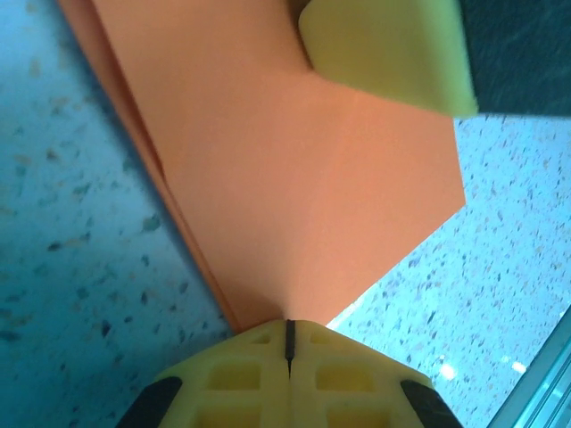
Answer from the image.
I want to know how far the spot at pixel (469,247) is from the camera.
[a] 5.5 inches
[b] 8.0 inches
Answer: a
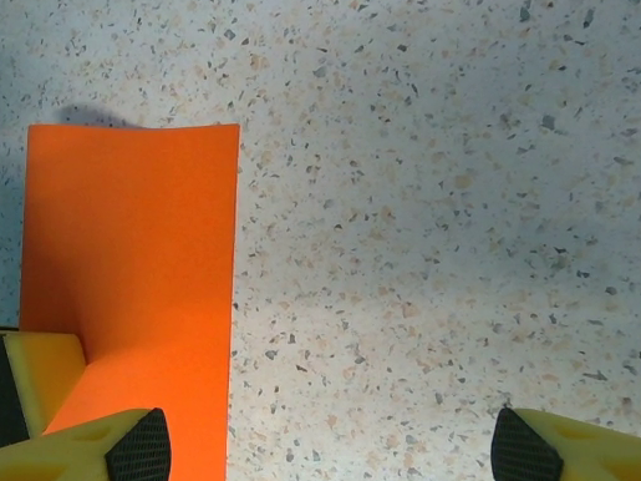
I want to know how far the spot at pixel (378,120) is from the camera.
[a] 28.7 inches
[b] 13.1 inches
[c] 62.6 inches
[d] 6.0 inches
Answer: d
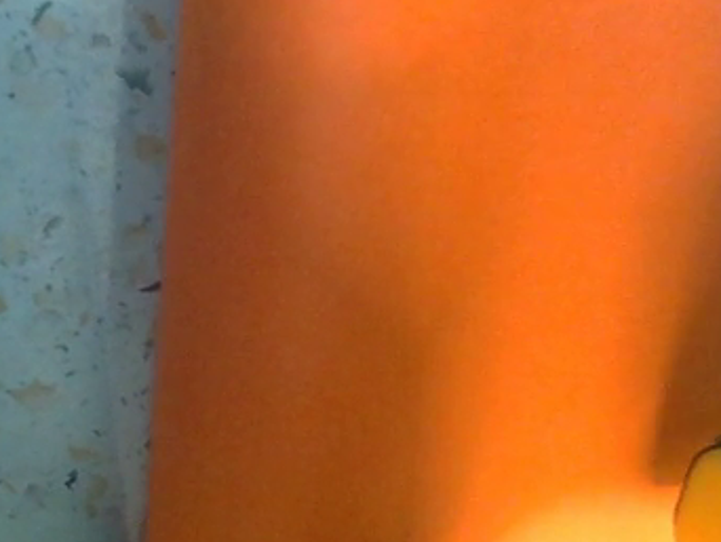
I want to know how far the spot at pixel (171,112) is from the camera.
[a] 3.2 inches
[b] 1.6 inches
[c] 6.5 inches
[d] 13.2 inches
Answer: a
